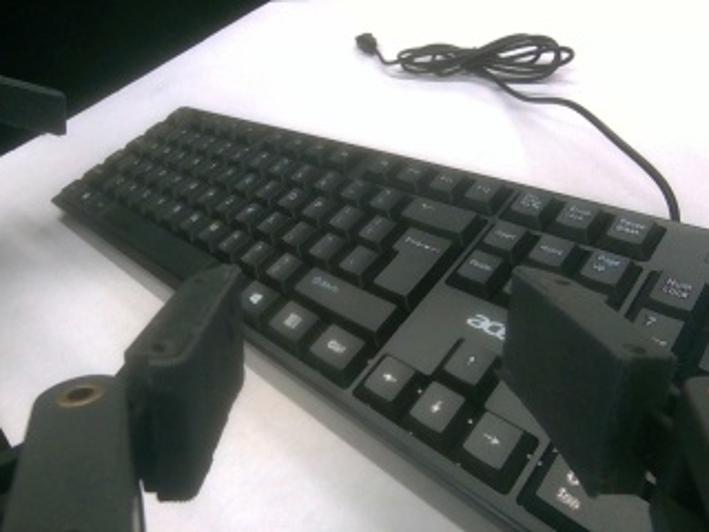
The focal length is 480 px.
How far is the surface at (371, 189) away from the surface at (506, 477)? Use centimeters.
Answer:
Approx. 14.5 cm.
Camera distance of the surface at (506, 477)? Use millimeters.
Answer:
Approx. 133 mm.
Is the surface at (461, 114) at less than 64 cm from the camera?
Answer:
Yep.
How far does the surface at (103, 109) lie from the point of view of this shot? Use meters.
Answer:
Approx. 0.488 m.
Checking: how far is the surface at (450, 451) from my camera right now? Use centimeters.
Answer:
Approx. 14.3 cm.
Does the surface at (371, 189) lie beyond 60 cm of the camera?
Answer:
Nope.
